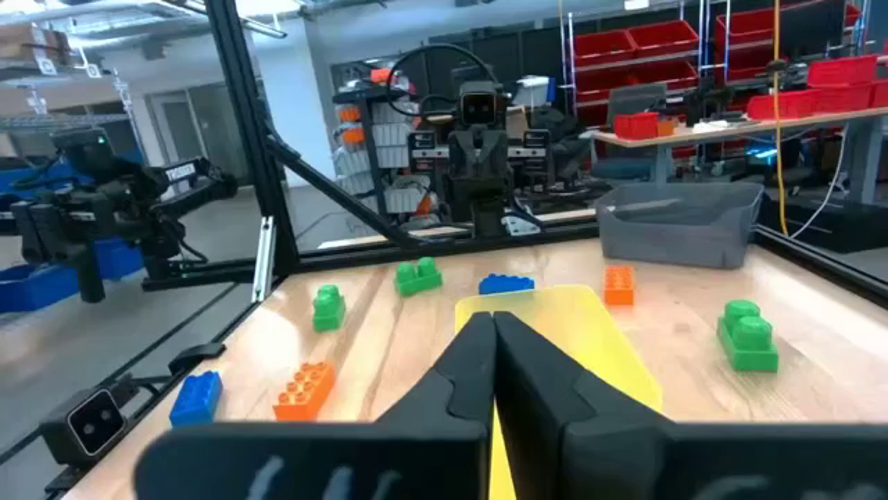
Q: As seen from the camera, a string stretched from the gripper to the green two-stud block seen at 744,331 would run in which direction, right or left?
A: right
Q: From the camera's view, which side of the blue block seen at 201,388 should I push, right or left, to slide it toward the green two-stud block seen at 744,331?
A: left
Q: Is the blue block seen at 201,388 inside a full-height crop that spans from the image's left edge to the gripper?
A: yes
